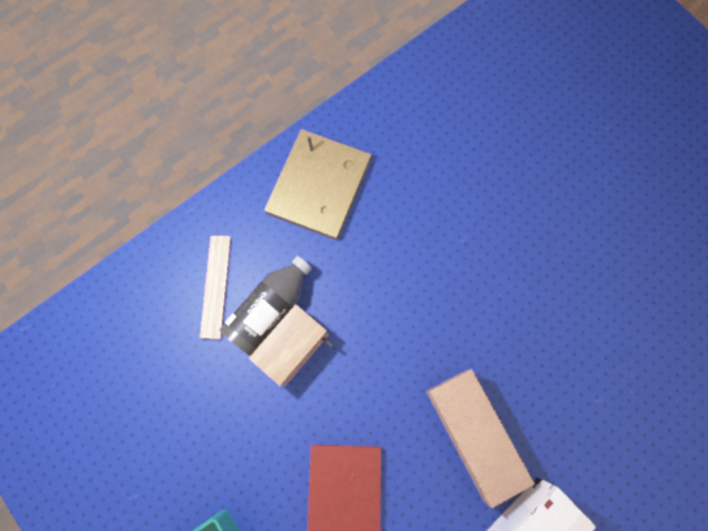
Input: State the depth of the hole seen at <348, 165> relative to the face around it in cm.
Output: 0.7
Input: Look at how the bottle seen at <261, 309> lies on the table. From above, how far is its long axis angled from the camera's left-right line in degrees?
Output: 51
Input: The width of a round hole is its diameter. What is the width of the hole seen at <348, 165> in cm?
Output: 1.7
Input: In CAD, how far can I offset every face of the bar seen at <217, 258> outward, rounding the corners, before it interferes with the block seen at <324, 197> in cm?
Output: 6.8
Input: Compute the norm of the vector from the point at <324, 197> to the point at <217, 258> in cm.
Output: 19.7
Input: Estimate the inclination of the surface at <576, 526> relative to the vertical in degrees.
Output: 90
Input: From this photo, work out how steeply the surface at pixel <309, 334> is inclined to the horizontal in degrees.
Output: 1
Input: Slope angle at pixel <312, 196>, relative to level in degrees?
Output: 0
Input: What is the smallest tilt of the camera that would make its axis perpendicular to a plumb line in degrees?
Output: 77
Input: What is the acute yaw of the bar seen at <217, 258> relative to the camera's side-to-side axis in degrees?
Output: 87
